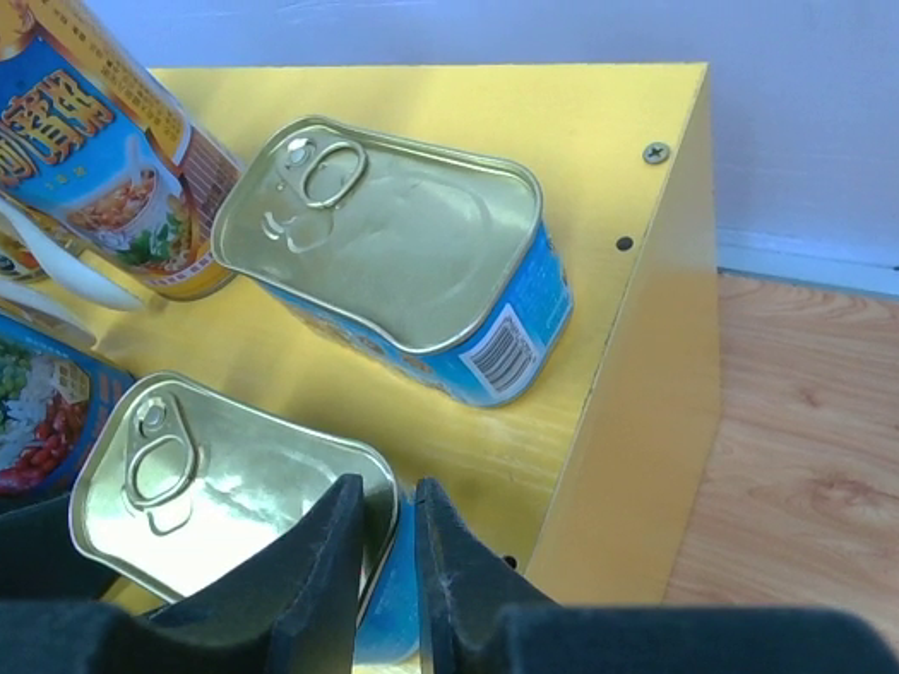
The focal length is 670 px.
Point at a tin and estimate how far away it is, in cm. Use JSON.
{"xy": [406, 247], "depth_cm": 17.3}
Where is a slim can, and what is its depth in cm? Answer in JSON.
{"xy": [21, 89], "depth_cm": 18.1}
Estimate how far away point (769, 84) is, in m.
0.399
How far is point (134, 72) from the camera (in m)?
0.207
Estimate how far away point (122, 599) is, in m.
0.231
